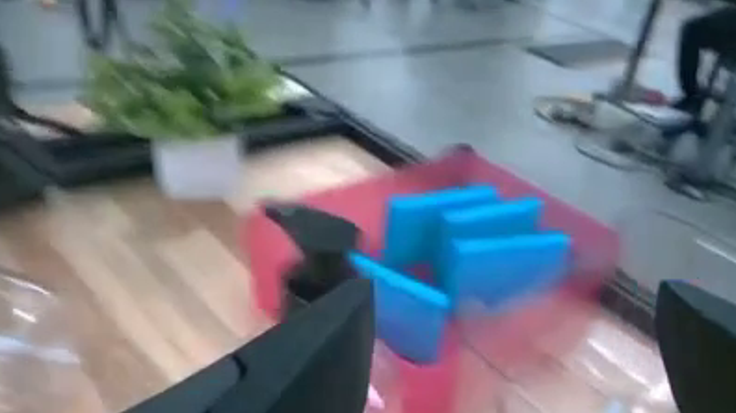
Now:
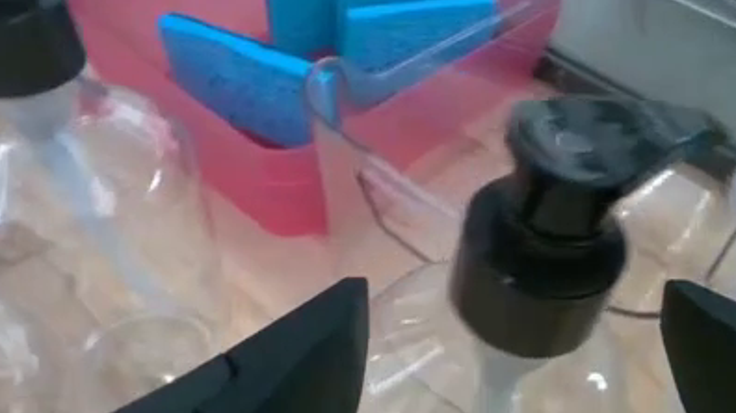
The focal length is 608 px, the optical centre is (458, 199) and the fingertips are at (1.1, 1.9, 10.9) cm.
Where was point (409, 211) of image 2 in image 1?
out of view
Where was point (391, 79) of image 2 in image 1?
[501, 311]
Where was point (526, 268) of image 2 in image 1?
out of view
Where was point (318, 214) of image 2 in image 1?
out of view
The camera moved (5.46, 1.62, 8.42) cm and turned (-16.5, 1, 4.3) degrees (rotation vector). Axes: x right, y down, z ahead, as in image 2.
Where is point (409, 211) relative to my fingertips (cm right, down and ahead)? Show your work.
In image 1: out of view, so can't triangulate
Depth ≈ 21.2 cm
Right of the camera = (x − centre x) × depth ÷ focal length = (409 − 458) × 21.2 ÷ 608 = -1.7 cm
Down from the camera = (y − centre y) × depth ÷ focal length = (211 − 199) × 21.2 ÷ 608 = 0.4 cm
Offset = (right, down, depth) − fingertips = (-1.7, 0.4, 21.2) − (1.1, 1.9, 10.9) = (-2.8, -1.5, 10.3) cm
Between the fingers? no
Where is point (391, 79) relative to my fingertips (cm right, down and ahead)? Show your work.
In image 1: (501, 311)
Lens distortion: small
Corrected for the turn = (501, 311) rotated by (16.5, -1, -4.3) degrees = (492, 131)
Parallax in x = 492 − 391 = 101 px
Pixels from centre = 492 − 458 = 34 px
Depth = (focal length × move right − pixels from centre × move ahead) ÷ parallax = (608 × 5.46 − 34 × 8.42) ÷ 101 = (3319.68 − 286.28) ÷ 101 = 3033.4 ÷ 101 = 30.0 cm
Right of the camera = (x − centre x) × depth ÷ focal length = (391 − 458) × 30.0 ÷ 608 = -3.3 cm
Down from the camera = (y − centre y) × depth ÷ focal length = (79 − 199) × 30.0 ÷ 608 = -5.9 cm
Offset = (right, down, depth) − fingertips = (-3.3, -5.9, 30.0) − (1.1, 1.9, 10.9) = (-4.4, -7.8, 19.1) cm
Between the fingers? no
